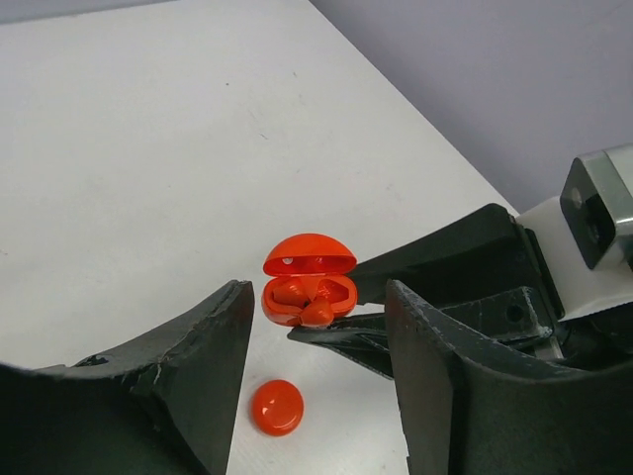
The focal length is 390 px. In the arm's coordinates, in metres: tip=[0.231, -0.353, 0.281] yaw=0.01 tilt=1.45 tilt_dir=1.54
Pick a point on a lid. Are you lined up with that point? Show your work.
Lid: pixel (302, 254)
Where the gripper would land if it went straight down: (224, 402)
Offset right in the picture ≈ 0.002 m
Offset up in the picture ≈ 0.031 m
Picture right, in the arm's axes = (cos(yaw), sin(yaw)) = (cos(0.01), sin(0.01)) = (1.000, 0.010)
Picture up, in the arm's axes = (-sin(yaw), cos(yaw)) = (-0.010, 1.000)
Move = offset right × picture right + offset up × picture up = 0.002 × (1.000, 0.010) + 0.031 × (-0.010, 1.000) = (0.002, 0.031) m
Goal = tip + move = (0.231, -0.353) + (0.002, 0.031) = (0.233, -0.322) m
Distance to move = √(0.002² + 0.031²) = 0.031 m
Lined up (within 0.02 m)? 0.031 ≥ 0.02, so no
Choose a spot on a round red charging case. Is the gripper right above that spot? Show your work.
Round red charging case: pixel (311, 292)
Where the gripper would land if it went straight down: (224, 402)
Offset right in the picture ≈ 0.010 m
Offset up in the picture ≈ 0.017 m
Picture right, in the arm's axes = (cos(yaw), sin(yaw)) = (cos(0.01), sin(0.01)) = (1.000, 0.010)
Picture up, in the arm's axes = (-sin(yaw), cos(yaw)) = (-0.010, 1.000)
Move = offset right × picture right + offset up × picture up = 0.010 × (1.000, 0.010) + 0.017 × (-0.010, 1.000) = (0.010, 0.017) m
Goal = tip + move = (0.231, -0.353) + (0.010, 0.017) = (0.241, -0.336) m
Distance to move = √(0.010² + 0.017²) = 0.01972 m
Lined up (within 0.02 m)? 0.01972 < 0.02, so yes
